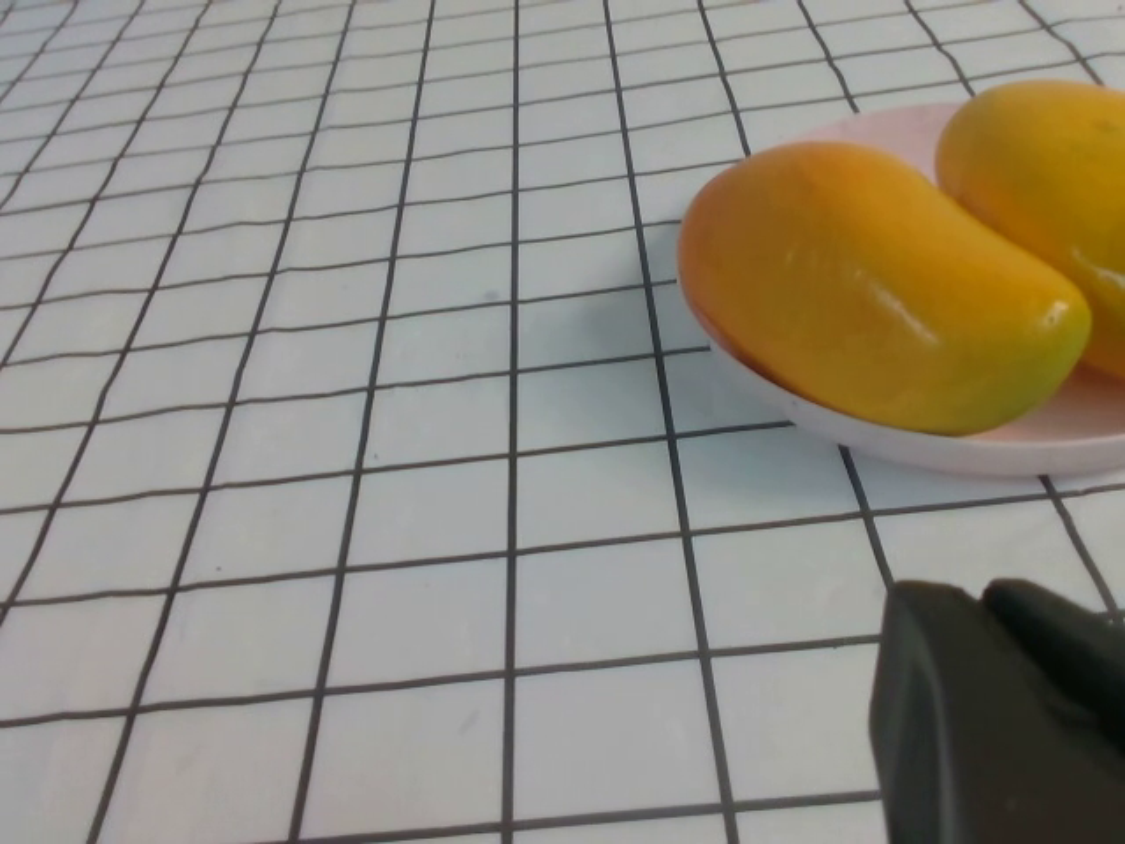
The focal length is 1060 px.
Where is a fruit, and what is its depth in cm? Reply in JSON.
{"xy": [846, 280], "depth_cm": 28.0}
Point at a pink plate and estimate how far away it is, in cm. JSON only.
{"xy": [1076, 435], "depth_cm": 29.6}
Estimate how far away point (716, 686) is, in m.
0.260
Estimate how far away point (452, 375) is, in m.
0.367
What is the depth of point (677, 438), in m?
0.326
